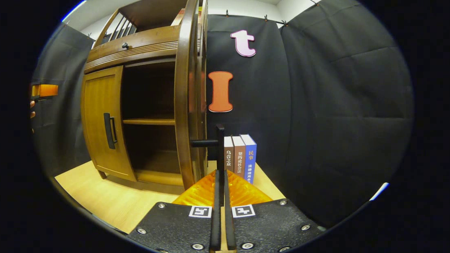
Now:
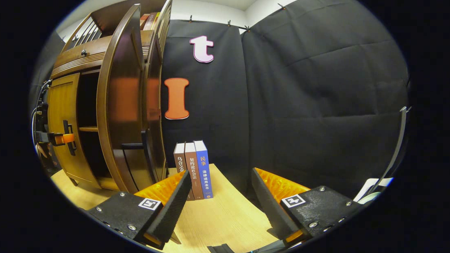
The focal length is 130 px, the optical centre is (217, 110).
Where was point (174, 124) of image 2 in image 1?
[217, 117]
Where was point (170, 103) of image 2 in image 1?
[214, 96]
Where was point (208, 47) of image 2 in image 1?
[249, 41]
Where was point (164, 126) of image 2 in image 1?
[208, 119]
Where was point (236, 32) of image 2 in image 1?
[274, 27]
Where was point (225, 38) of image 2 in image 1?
[264, 32]
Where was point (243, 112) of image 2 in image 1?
[285, 108]
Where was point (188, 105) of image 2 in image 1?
[232, 99]
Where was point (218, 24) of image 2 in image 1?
[256, 19]
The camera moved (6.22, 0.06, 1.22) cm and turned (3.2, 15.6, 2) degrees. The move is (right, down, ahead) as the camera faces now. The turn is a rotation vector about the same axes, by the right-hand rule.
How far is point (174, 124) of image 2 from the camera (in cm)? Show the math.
In image 1: (217, 117)
Lens distortion: small
With the camera's turn undone = (217, 117) rotated by (-3.2, -15.6, -2) degrees = (181, 125)
Disparity in x = 181 - 174 = 7 px, too small to triangulate
Depth by eye ~ 87.2 cm
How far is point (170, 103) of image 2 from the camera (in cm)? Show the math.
In image 1: (214, 96)
Lens distortion: small
With the camera's turn undone = (214, 96) rotated by (-3.2, -15.6, -2) degrees = (177, 104)
Disparity in x = 177 - 170 = 7 px, too small to triangulate
Depth by eye ~ 86.8 cm
